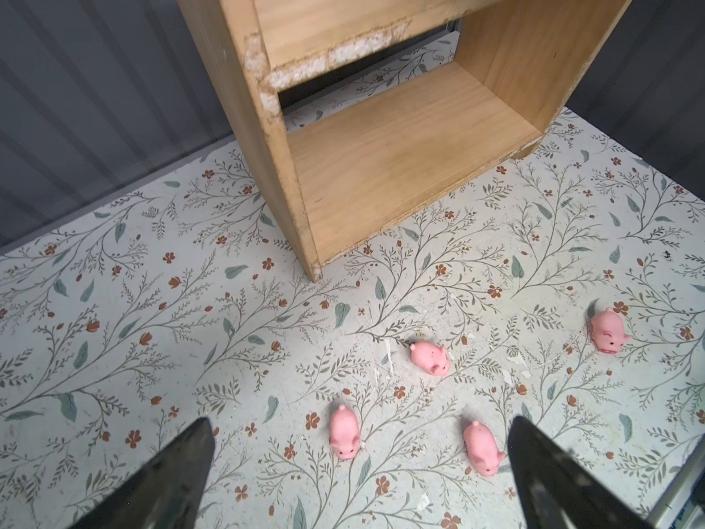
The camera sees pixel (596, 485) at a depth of 66 millimetres.
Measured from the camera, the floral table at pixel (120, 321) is 393 millimetres away.
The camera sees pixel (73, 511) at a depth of 310 millimetres.
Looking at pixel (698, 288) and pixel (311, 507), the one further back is pixel (698, 288).
